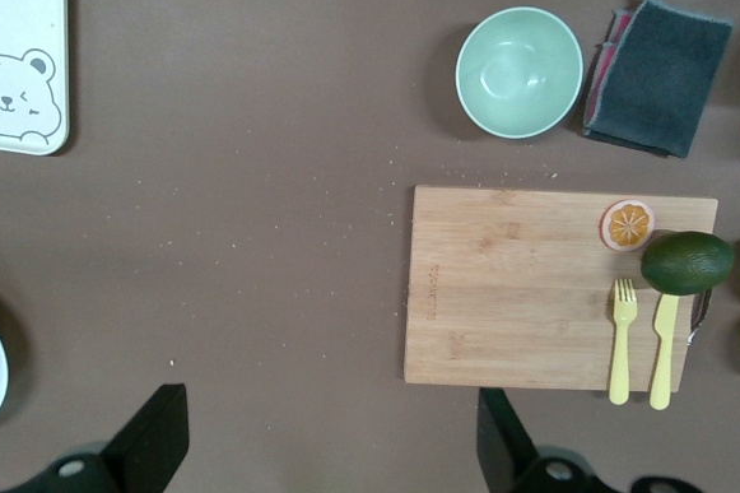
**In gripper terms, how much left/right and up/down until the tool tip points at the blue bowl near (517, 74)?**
right 0.164 metres, then up 0.167 metres

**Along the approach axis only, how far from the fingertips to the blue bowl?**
roughly 0.356 metres

